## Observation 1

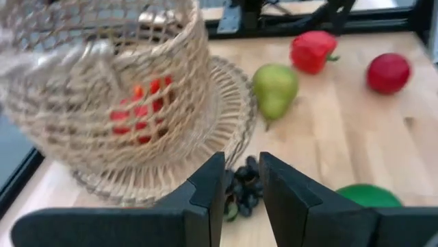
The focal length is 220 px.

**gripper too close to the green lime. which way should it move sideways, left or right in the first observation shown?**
left

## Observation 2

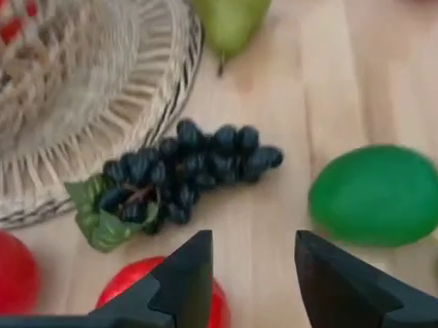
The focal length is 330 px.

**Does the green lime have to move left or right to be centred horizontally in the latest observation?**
left

